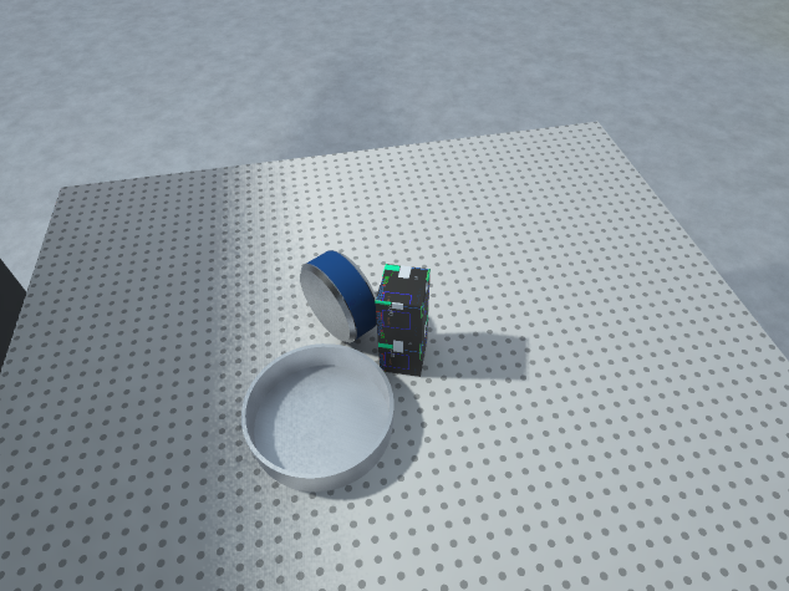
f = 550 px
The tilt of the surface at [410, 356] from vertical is 0°.
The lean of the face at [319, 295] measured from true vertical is 0°.
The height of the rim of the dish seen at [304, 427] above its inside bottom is 1.1 inches.
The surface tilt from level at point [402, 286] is 0°.
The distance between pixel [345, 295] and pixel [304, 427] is 4.7 inches.
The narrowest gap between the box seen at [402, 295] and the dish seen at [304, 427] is 0.3 inches.
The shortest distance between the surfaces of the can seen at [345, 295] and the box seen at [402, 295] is 0.2 inches.
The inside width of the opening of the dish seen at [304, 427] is 4.7 inches.
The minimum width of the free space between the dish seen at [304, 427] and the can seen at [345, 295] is 0.4 inches.
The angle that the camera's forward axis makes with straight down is 41°.
